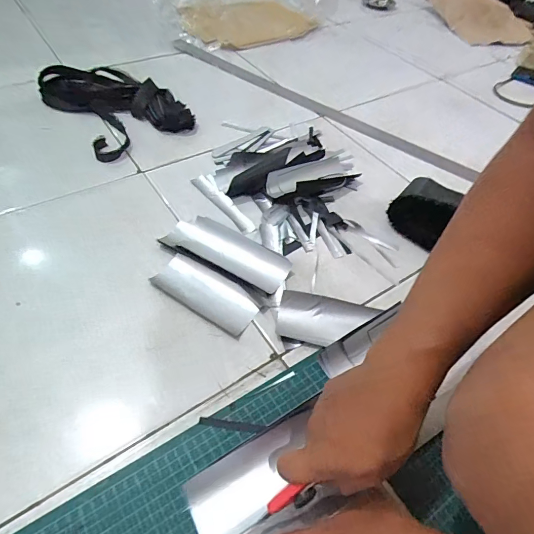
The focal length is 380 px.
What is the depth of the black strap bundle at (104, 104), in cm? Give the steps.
Endpoints: (47, 106), (186, 106)
Physical size: about 26.2 cm
Size in the image = 186 - 47 = 139 px
Depth = focal length * physical size / size in the image = 380 * 26.2 / 139 = 71.6 cm
